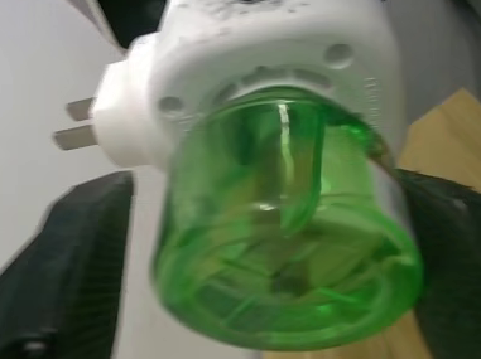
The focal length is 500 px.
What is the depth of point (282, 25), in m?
0.088
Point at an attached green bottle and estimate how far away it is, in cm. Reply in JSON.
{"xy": [287, 227], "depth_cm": 7.3}
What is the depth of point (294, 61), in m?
0.091
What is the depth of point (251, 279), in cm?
8.0
